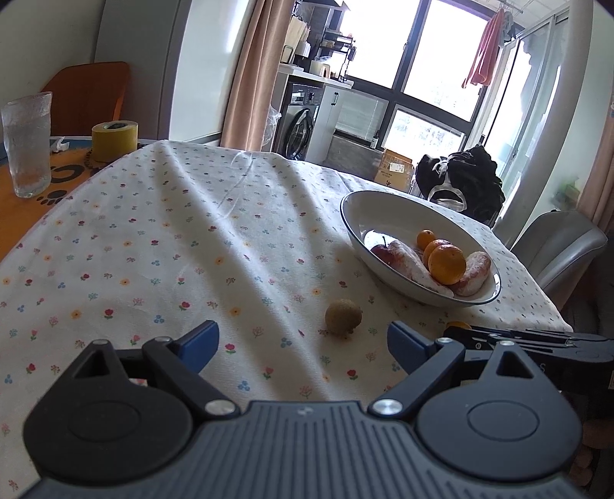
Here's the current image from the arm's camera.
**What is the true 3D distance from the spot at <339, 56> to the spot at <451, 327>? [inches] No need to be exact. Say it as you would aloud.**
One hundred thirteen inches

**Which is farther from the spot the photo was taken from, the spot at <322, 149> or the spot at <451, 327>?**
The spot at <322, 149>

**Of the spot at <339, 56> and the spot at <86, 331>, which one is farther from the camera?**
The spot at <339, 56>

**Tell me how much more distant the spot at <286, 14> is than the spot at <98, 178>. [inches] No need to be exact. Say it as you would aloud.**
Twenty-five inches

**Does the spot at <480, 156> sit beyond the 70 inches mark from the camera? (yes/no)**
No

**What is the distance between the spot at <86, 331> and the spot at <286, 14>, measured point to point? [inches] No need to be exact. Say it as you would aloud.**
Fifty-two inches

